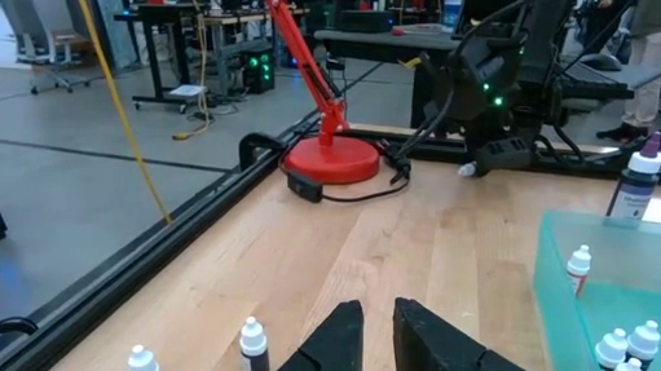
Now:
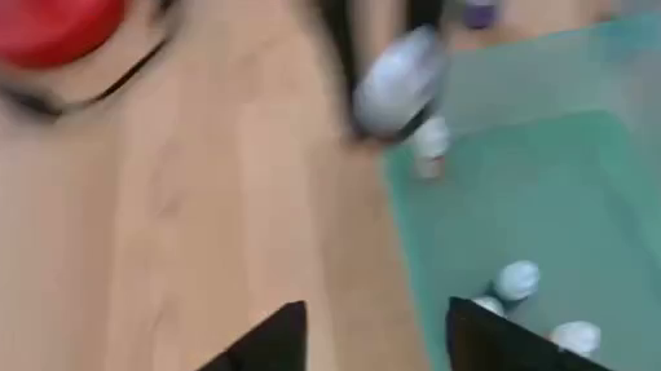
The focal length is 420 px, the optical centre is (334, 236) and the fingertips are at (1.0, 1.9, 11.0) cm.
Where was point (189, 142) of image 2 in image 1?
[399, 233]
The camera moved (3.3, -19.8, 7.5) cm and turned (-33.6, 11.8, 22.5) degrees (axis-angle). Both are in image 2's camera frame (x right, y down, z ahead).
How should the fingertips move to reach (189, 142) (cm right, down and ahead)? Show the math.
Match in image 1: (399, 233)
Lens distortion: small
Without the rotation = (399, 233) rotated by (33.6, -11.8, -22.5) degrees = (252, -53)
Shift in y = -53 − 142 = -195 px
Pixels from centre = -53 − 236 = -289 px
Depth = (focal length × move down − pixels from centre × move ahead) ÷ shift = (420 × (-19.8) − (-289) × 7.5) ÷ (-195) = (-8316 − (-2167.5)) ÷ (-195) = -6148.5 ÷ (-195) = 31.5 cm
Right of the camera = (x − centre x) × depth ÷ focal length = (189 − 334) × 31.5 ÷ 420 = -10.9 cm
Down from the camera = (y − centre y) × depth ÷ focal length = (142 − 236) × 31.5 ÷ 420 = -7.0 cm
Offset = (right, down, depth) − fingertips = (-10.9, -7.0, 31.5) − (1.0, 1.9, 11.0) = (-11.9, -8.9, 20.5) cm
Would closing now pinch that exact spot? no
